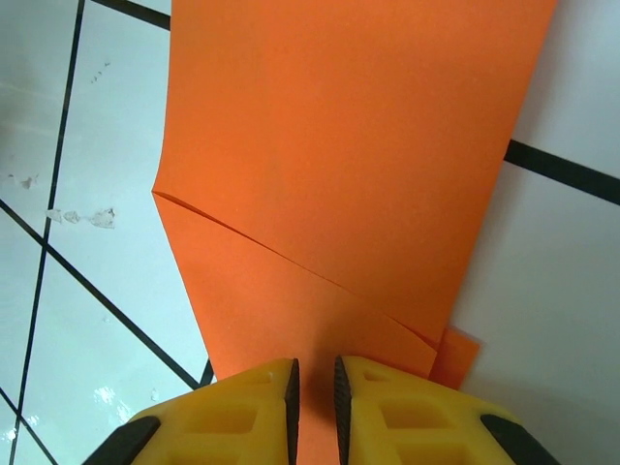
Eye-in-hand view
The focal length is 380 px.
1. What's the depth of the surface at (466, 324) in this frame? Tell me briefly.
About 79 mm from the camera.
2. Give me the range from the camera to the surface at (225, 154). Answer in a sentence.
I'd estimate 104 mm.
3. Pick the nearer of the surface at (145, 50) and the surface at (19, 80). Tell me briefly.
Looks like the surface at (145, 50).
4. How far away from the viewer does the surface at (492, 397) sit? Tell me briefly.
Close to 78 mm.
